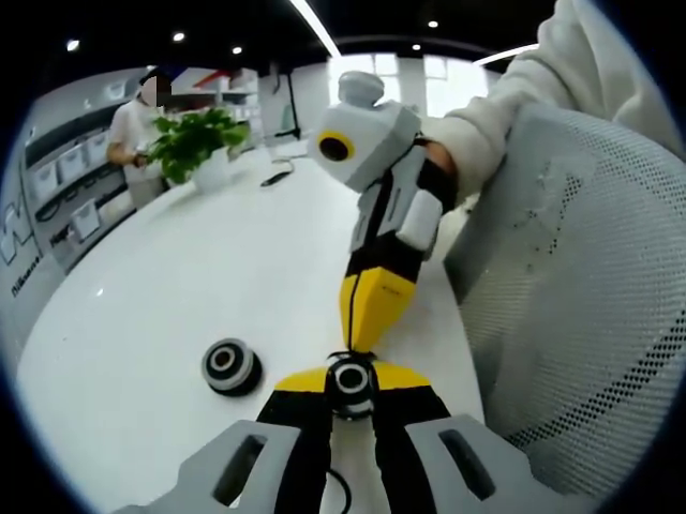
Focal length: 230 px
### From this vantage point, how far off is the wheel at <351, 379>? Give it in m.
0.119 m

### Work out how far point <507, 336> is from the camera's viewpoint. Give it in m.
0.145 m

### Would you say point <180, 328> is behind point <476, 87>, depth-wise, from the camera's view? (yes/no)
no

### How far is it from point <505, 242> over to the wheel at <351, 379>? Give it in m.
0.173 m

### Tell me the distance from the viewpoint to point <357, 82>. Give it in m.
0.123 m

